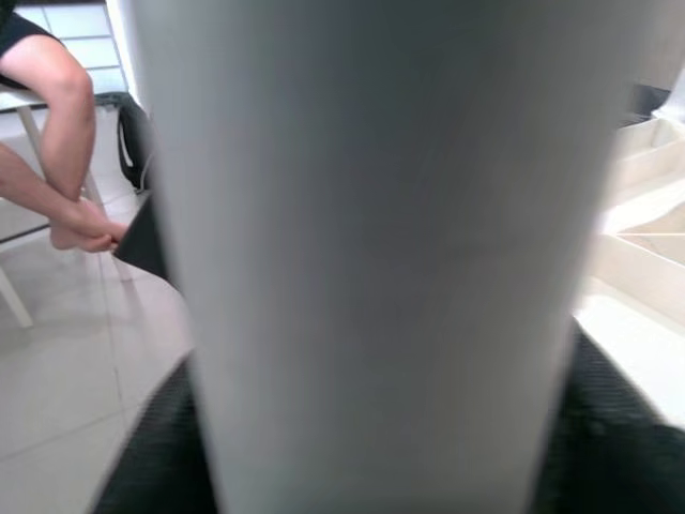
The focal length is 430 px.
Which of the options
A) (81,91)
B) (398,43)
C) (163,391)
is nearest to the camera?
(398,43)

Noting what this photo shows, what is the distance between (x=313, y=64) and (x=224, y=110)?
0.011 metres

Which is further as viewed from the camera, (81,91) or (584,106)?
(81,91)

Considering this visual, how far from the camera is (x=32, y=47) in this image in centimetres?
86.5

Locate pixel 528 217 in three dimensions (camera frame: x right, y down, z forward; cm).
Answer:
(2.2, -0.4, 5.1)

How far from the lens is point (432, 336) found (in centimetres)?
5.5

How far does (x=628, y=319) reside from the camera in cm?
28.4

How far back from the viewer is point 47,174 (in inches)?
35.62

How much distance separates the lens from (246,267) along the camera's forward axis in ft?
0.183

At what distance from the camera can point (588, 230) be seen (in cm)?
5.7

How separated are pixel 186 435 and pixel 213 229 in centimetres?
3.2

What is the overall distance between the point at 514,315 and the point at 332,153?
31mm

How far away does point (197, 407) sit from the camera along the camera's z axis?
2.68 inches

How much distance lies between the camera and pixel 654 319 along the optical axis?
11.14 inches

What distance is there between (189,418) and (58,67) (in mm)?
1060

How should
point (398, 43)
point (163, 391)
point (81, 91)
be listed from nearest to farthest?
point (398, 43) < point (163, 391) < point (81, 91)

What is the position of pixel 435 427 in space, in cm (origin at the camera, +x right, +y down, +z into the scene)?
(1.3, 2.4, 6.1)

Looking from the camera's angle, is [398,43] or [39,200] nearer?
[398,43]

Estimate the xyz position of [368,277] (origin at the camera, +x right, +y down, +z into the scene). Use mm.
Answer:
(3, 3, 52)

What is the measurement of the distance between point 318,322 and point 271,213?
0.59 inches

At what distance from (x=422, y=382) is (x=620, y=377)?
0.034 m

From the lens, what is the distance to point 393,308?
0.176 ft
